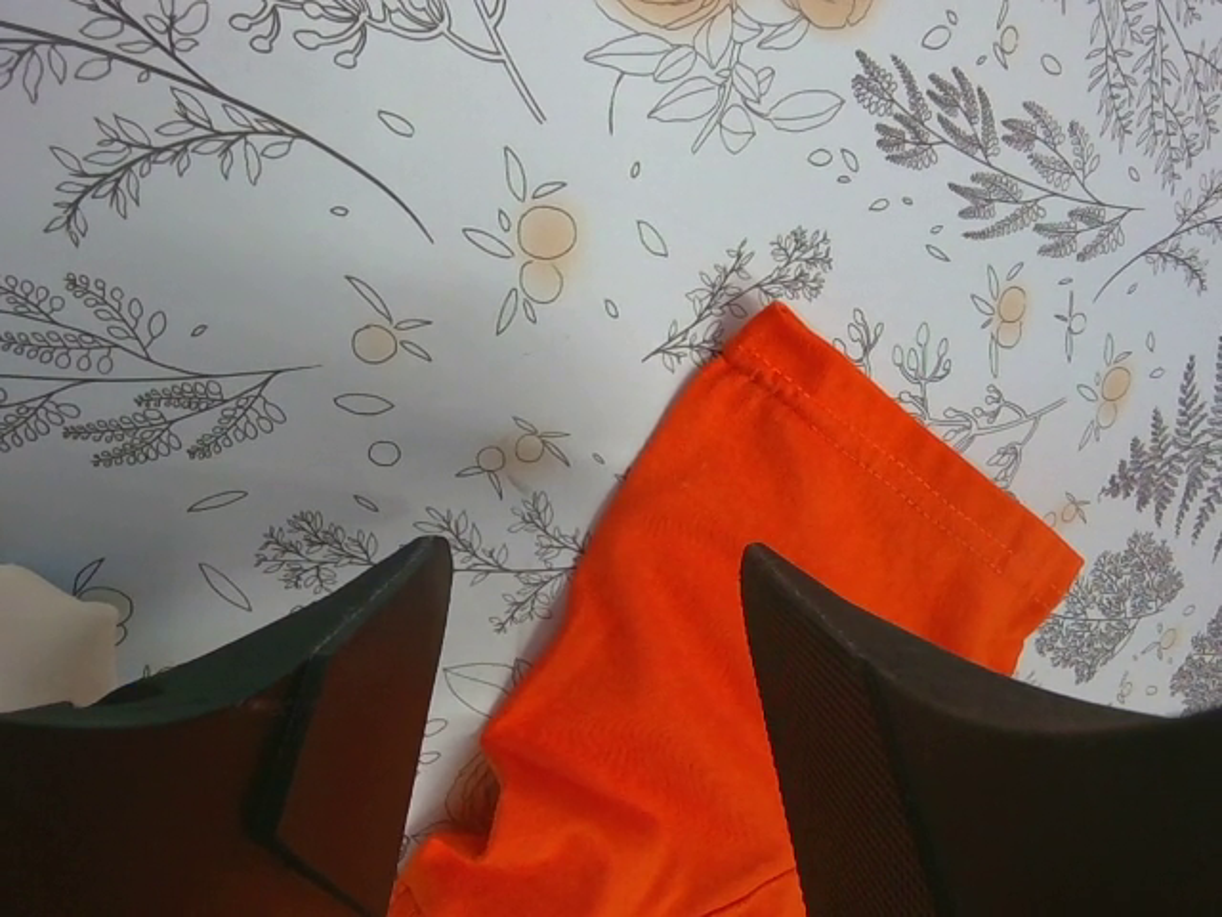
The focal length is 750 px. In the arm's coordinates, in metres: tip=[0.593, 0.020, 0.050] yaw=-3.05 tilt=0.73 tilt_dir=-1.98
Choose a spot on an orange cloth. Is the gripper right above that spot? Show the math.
Orange cloth: pixel (638, 810)
Going straight down, the gripper lands at: (543, 516)
Offset right in the picture ≈ 0.026 m
Offset up in the picture ≈ -0.088 m
Picture right, in the arm's axes = (cos(yaw), sin(yaw)) = (cos(-3.05), sin(-3.05)) = (-0.996, -0.091)
Picture up, in the arm's axes = (-sin(yaw), cos(yaw)) = (0.091, -0.996)
Move = offset right × picture right + offset up × picture up = 0.026 × (-0.996, -0.091) + (-0.088) × (0.091, -0.996) = (-0.034, 0.085) m
New position = tip + move = (0.593, 0.020) + (-0.034, 0.085) = (0.559, 0.105) m
Length of the move = √((-0.034)² + 0.085²) = 0.092 m
Lined up (within 0.02 m)? 0.092 ≥ 0.02, so no
